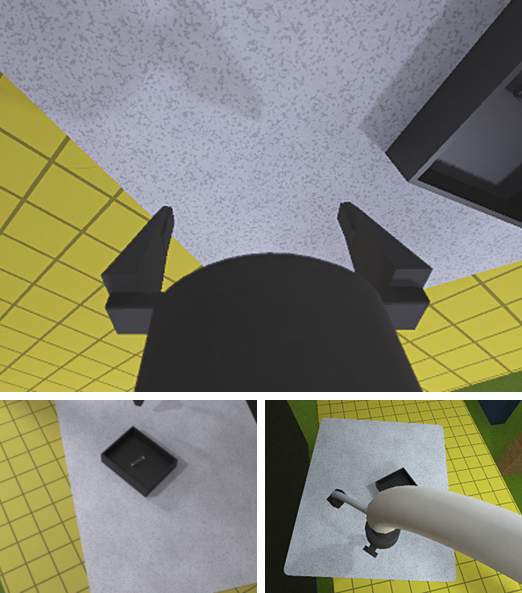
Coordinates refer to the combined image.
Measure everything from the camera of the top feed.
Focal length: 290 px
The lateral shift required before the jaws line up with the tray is 149 mm right.
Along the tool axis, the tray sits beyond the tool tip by 44 mm.
